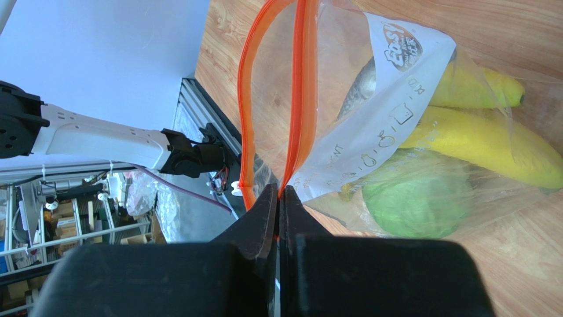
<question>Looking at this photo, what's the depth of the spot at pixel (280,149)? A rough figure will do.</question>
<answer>50 cm</answer>
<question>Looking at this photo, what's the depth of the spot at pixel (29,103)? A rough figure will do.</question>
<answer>39 cm</answer>
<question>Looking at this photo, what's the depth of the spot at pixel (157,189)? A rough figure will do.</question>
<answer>107 cm</answer>
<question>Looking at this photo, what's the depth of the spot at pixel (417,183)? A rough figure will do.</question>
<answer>22 cm</answer>
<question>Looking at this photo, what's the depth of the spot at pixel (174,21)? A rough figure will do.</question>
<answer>69 cm</answer>
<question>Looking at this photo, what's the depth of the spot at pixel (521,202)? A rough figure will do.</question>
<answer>24 cm</answer>
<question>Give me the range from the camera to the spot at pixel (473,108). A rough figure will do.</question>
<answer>20 cm</answer>
